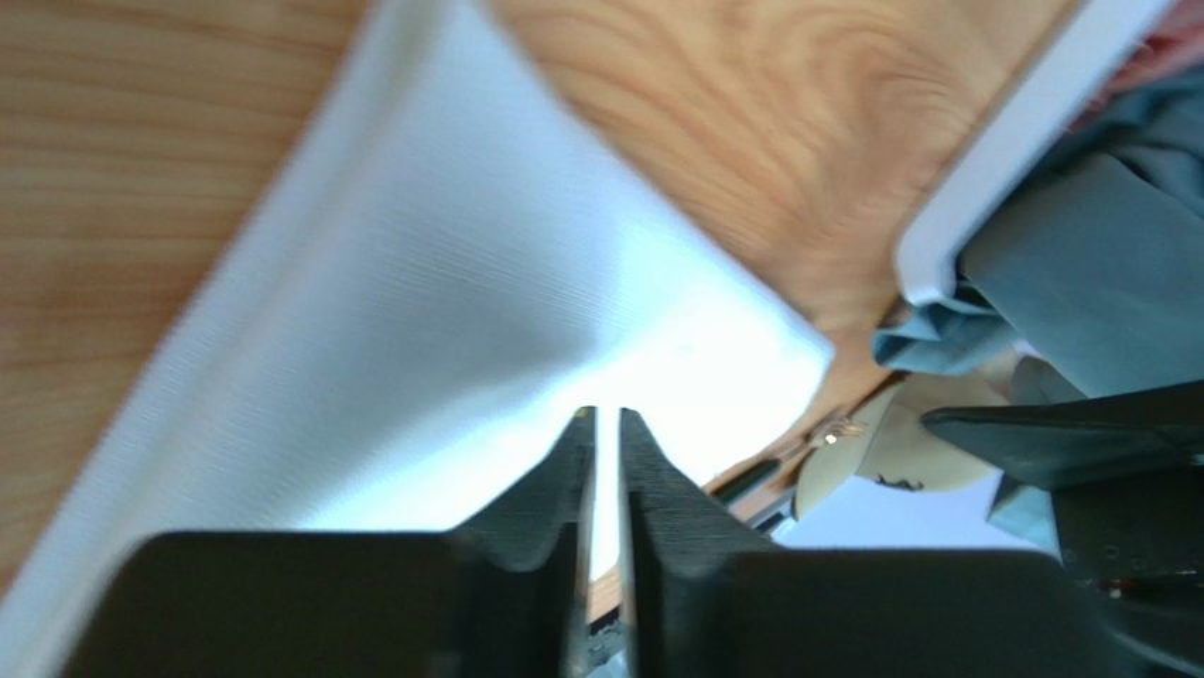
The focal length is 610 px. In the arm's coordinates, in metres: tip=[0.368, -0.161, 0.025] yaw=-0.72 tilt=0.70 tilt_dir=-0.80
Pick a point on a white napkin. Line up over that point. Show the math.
White napkin: at (465, 286)
Where the gripper would land: (577, 387)
Error right in the image ≈ -0.020 m
Error up in the image ≈ 0.049 m
Image right, in the arm's axes = (cos(yaw), sin(yaw)) = (cos(-0.72), sin(-0.72)) = (0.752, -0.659)
Image up, in the arm's axes = (-sin(yaw), cos(yaw)) = (0.659, 0.752)
Move = error right × image right + error up × image up = -0.020 × (0.752, -0.659) + 0.049 × (0.659, 0.752) = (0.017, 0.050) m
Goal = tip + move = (0.368, -0.161) + (0.017, 0.050) = (0.385, -0.111) m
Distance to move = √(0.017² + 0.050²) = 0.053 m
Lined up already (within 0.02 m)? 0.053 ≥ 0.02, so no
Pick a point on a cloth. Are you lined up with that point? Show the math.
Cloth: at (1084, 254)
Where the gripper would land: (577, 387)
Error right in the image ≈ 0.228 m
Error up in the image ≈ -0.052 m (measured parallel to the ground, though from here the point appears above the landing spot)
Image right, in the arm's axes = (cos(yaw), sin(yaw)) = (cos(-0.72), sin(-0.72)) = (0.752, -0.659)
Image up, in the arm's axes = (-sin(yaw), cos(yaw)) = (0.659, 0.752)
Move = error right × image right + error up × image up = 0.228 × (0.752, -0.659) + (-0.052) × (0.659, 0.752) = (0.137, -0.189) m
Goal = tip + move = (0.368, -0.161) + (0.137, -0.189) = (0.505, -0.350) m
Distance to move = √(0.137² + (-0.189)²) = 0.233 m
Lined up (within 0.02 m)? 0.233 ≥ 0.02, so no
